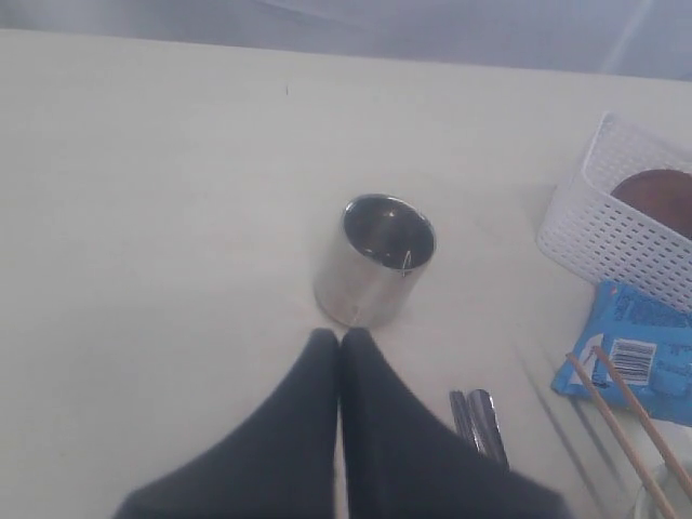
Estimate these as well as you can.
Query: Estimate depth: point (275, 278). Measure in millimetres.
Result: 412 millimetres
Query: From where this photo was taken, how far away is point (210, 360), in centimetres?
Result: 35.0 centimetres
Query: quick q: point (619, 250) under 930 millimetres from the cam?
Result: yes
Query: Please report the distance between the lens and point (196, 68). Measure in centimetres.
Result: 58.1 centimetres
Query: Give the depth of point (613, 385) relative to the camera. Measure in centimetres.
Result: 38.1 centimetres
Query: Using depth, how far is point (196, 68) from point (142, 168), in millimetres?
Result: 171 millimetres
